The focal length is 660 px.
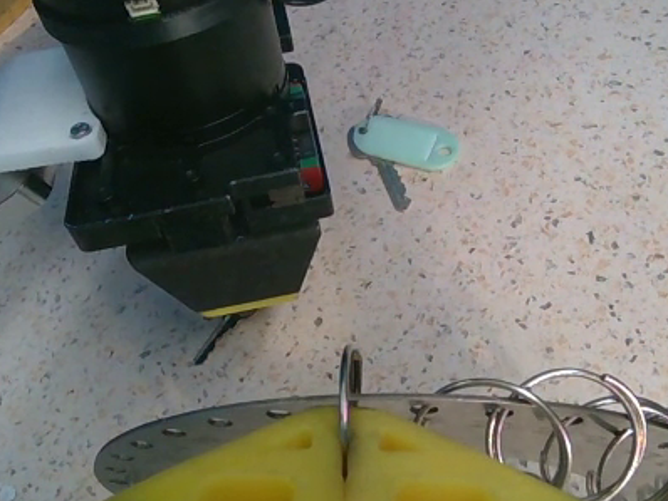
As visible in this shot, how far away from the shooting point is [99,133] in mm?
174

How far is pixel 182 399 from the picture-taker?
0.854 ft

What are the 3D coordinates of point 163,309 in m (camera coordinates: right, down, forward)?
(-0.073, 0.025, 0.283)

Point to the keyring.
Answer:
(556, 424)

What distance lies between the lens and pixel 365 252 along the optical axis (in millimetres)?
272

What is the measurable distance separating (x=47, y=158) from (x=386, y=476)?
0.140 metres

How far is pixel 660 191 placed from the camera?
0.827ft

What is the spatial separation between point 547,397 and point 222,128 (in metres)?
0.144

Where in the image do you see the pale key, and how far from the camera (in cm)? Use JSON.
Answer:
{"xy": [408, 146], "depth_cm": 28.9}

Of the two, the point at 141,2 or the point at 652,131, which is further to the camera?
the point at 652,131

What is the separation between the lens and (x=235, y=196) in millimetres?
165

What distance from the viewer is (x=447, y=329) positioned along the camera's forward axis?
24.7cm

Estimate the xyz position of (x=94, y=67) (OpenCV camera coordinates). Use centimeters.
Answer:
(-5.8, -4.4, 15.5)

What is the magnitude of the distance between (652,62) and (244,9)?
8.23 inches

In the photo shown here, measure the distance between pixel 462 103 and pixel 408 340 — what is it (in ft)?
0.384

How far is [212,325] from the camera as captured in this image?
10.74 inches

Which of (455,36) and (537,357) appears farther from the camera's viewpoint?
(455,36)

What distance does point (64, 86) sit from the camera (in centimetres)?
18.6

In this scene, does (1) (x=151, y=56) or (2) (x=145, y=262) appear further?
(2) (x=145, y=262)
